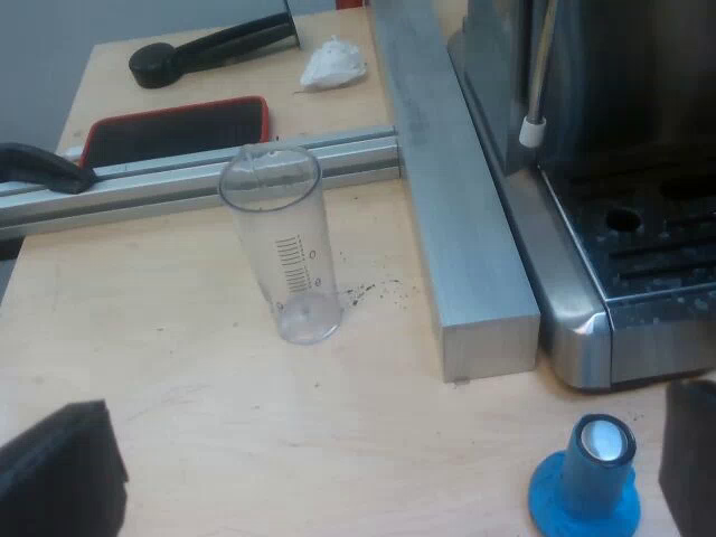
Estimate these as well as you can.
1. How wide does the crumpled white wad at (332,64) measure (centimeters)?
5.3 cm
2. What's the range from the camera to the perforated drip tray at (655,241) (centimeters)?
36.1 cm
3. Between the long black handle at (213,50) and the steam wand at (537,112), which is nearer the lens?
the steam wand
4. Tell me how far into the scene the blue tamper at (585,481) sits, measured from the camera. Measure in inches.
11.0 in
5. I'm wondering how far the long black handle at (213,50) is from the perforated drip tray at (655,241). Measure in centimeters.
43.3 cm
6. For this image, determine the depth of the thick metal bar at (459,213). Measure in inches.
15.7 in
